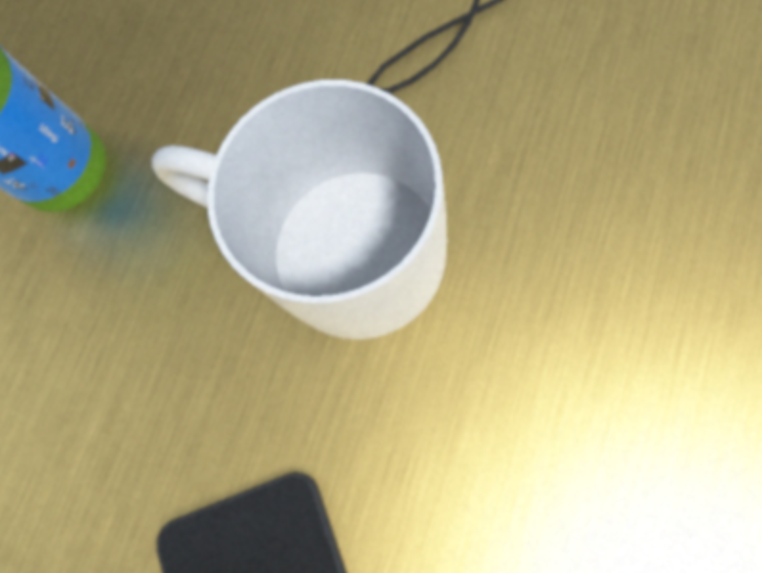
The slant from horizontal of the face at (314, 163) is 88 deg.
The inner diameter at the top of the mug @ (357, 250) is 0.079 m.
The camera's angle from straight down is 16 deg.
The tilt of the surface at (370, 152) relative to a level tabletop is 88 deg.
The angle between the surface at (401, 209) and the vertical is 90 deg.
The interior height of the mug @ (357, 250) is 0.077 m.
